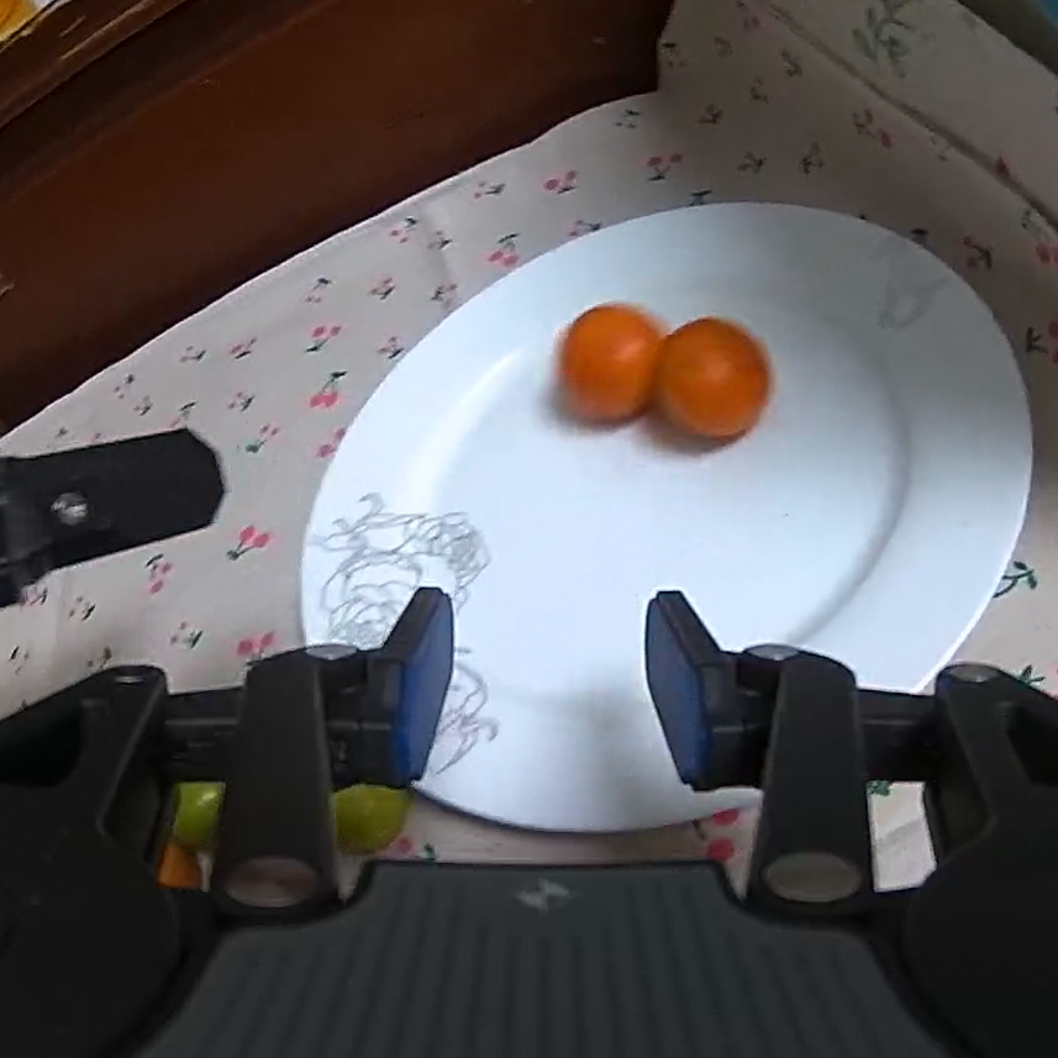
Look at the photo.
What's the actual width across the large orange at (714,374)?

3.2 centimeters

How far apart, point to point, are the large orange at (714,374) and the white plate at (858,525)?

5.7 centimeters

